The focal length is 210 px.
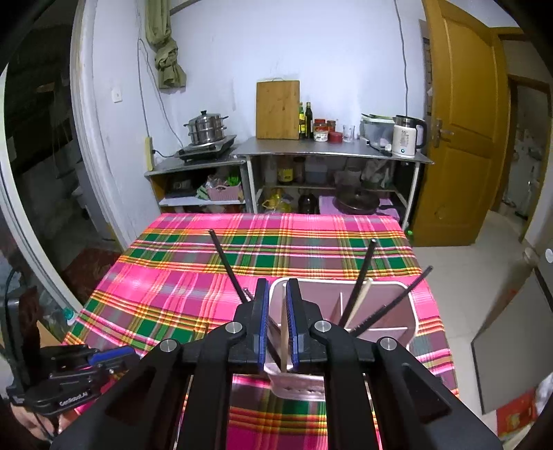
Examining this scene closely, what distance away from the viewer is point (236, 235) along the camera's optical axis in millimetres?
533

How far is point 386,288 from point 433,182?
135.5 cm

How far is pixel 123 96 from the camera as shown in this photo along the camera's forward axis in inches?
34.04

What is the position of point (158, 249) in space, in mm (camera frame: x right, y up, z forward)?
(-311, -44, 505)

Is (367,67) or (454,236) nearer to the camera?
(367,67)

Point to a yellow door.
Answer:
(463, 132)

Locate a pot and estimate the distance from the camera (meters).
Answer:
(206,132), 1.207 meters

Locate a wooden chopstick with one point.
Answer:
(284, 332)

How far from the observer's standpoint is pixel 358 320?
223 mm

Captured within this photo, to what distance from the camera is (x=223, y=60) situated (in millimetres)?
1165

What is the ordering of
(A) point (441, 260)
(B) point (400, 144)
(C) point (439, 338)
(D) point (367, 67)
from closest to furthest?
1. (C) point (439, 338)
2. (B) point (400, 144)
3. (D) point (367, 67)
4. (A) point (441, 260)

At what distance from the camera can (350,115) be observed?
4.249 ft

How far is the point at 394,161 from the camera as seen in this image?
135.0 cm

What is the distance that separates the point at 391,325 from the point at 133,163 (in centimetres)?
149.0

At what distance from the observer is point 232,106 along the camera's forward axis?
1383mm

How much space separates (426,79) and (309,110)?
1005mm

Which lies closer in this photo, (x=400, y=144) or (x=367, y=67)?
(x=400, y=144)

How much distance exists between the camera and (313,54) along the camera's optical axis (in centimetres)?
108.1

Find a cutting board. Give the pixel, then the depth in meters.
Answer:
(278, 109), 1.309 meters

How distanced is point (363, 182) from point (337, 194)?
0.735 feet

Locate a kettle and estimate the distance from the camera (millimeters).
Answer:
[406, 140], 928 millimeters

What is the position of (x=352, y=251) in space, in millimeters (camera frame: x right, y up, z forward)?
(172, -41, 454)

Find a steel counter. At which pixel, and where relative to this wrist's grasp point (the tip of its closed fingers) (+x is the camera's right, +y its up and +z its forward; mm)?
(328, 149), offset (306, 514, 1000)
